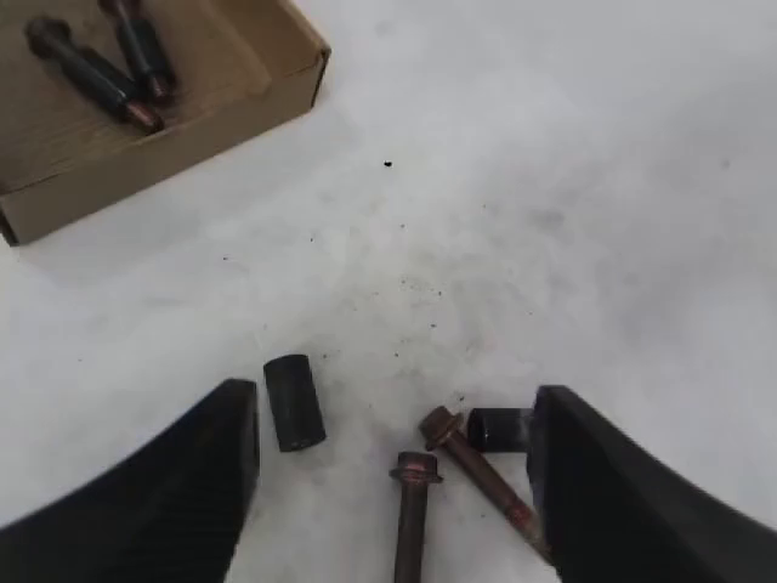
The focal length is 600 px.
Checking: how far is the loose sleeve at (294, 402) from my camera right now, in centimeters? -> It's 22.4 cm away.
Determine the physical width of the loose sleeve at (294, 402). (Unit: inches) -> About 0.7 in across.
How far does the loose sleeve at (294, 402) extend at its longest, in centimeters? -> It's about 3.5 cm long.
